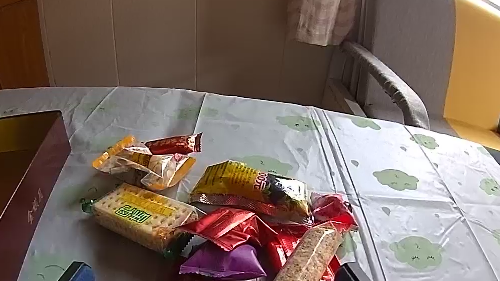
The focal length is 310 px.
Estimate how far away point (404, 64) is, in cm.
92.2
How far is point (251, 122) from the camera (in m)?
0.437
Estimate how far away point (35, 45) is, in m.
1.262
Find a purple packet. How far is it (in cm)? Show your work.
Location: (238, 264)
Opposite edges: (187, 259), (259, 263)
Size in pixels = sqrt((259 - 187)**2 + (263 - 259)**2) = 72 px
Real size ~ 4.9 cm
Distance = focal length * real size / size in pixels = 310 * 4.9 / 72 = 21.1 cm
